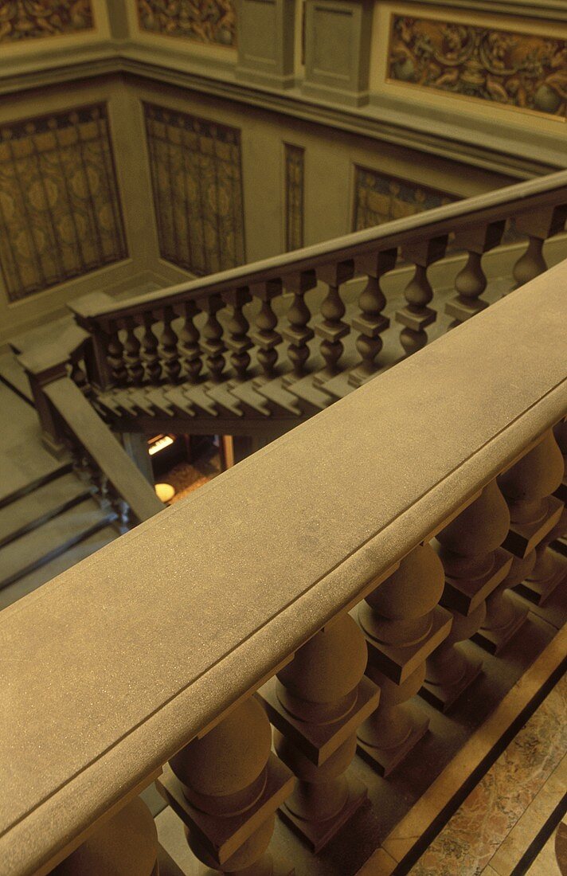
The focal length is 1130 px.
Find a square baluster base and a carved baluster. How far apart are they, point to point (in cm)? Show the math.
Square baluster base: pixel (330, 824), depth ≈ 224.9 cm
Carved baluster: pixel (322, 728), depth ≈ 198.7 cm
Gap in the image plane ≈ 26.0 cm
Depth gap = 224.9 - 198.7 = 26.2 cm
Distance = √(gap in the image plane² + depth gap²) = √(26.0² + 26.2²) = 36.9 cm
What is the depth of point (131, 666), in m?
1.616
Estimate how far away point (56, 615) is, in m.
1.670
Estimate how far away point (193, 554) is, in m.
1.768
